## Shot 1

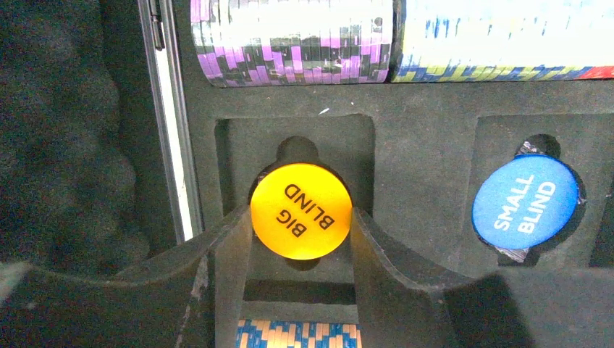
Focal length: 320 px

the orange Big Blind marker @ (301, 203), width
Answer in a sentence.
It's about 0.045 m across.
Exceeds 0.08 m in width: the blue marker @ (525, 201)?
no
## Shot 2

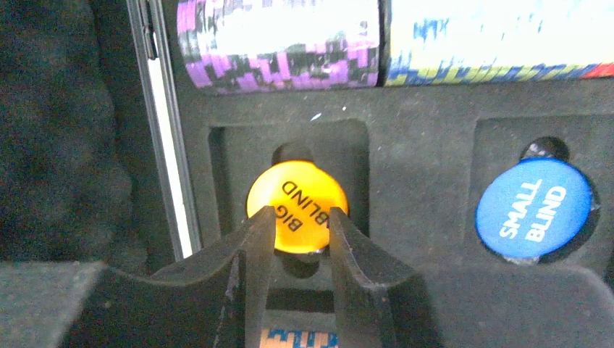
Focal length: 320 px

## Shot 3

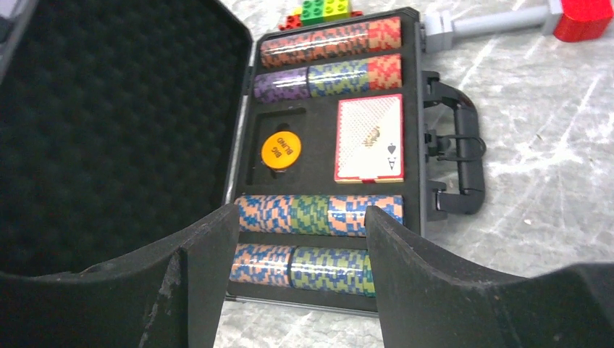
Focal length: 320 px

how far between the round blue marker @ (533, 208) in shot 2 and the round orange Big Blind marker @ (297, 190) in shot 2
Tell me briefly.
roughly 0.106 m
